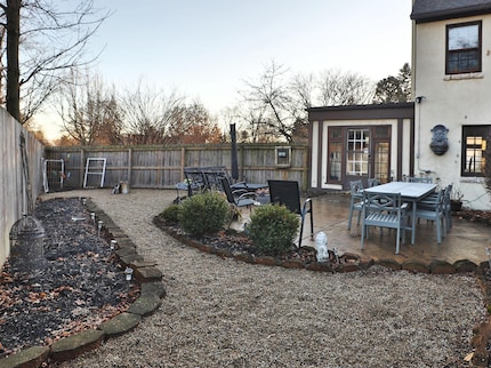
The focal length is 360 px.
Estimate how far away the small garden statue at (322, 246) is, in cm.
405.5
